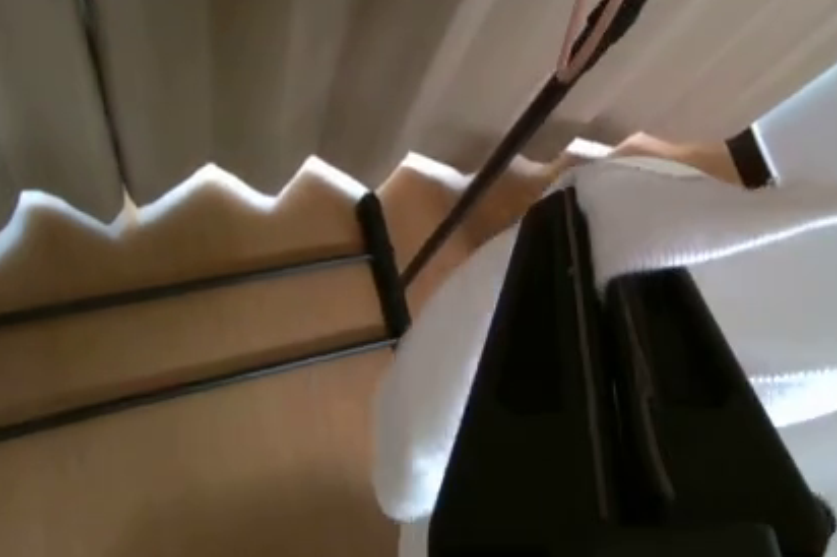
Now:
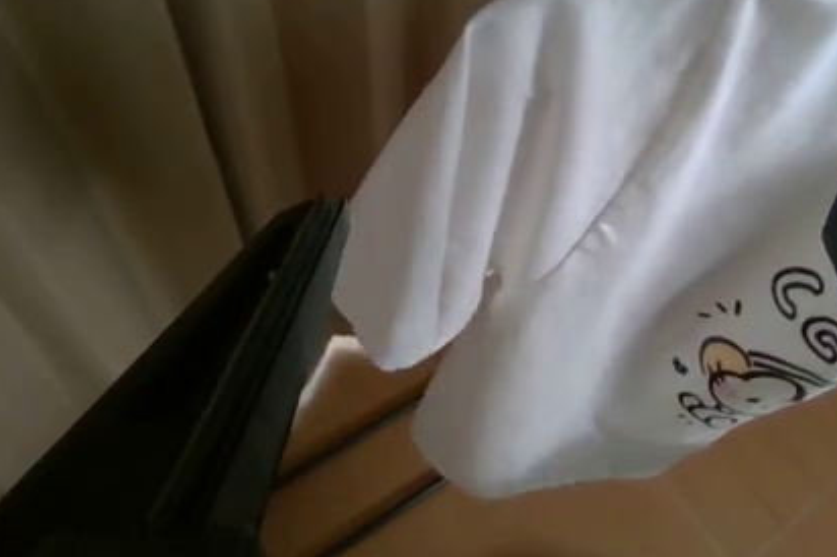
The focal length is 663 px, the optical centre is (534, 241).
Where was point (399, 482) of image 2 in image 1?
[224, 354]
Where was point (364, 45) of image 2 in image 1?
out of view
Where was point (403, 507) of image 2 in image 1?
[218, 382]
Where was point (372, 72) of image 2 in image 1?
out of view
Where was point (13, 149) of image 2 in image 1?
out of view
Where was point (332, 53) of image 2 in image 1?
out of view
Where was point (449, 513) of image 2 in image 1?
[270, 406]
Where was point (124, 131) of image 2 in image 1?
out of view
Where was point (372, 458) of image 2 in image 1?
[203, 316]
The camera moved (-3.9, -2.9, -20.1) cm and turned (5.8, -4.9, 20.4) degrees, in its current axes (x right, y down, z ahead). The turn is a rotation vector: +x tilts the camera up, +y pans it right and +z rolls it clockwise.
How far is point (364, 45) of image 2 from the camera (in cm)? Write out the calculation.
In image 1: out of view, so can't triangulate
Depth by eye ≈ 74.8 cm
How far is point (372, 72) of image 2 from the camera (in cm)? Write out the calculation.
In image 1: out of view, so can't triangulate
Depth by eye ≈ 78.5 cm
